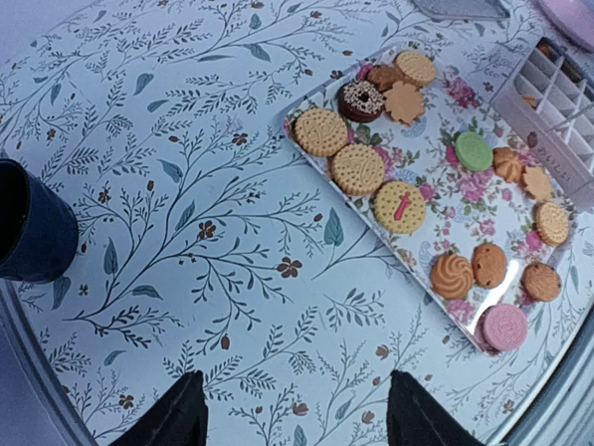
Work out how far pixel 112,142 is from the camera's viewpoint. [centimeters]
29.5 centimeters
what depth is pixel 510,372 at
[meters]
0.259 meters
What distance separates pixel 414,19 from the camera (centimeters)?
37.8 centimeters
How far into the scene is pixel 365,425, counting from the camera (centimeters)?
24.1 centimeters
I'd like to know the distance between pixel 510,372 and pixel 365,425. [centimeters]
15.1 centimeters
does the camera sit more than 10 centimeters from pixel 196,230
yes
